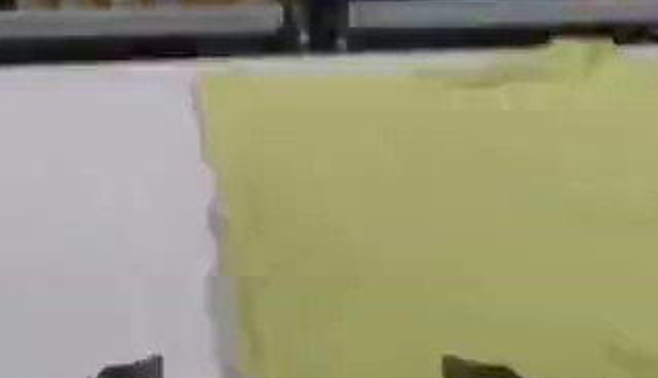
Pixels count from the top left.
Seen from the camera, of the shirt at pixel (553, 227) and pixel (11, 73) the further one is pixel (11, 73).
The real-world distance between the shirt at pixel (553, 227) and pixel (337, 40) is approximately 0.748 m.
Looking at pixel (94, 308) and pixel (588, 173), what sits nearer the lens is pixel (94, 308).
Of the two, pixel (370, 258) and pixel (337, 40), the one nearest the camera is pixel (370, 258).
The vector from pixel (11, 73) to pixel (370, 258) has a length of 0.402 m.
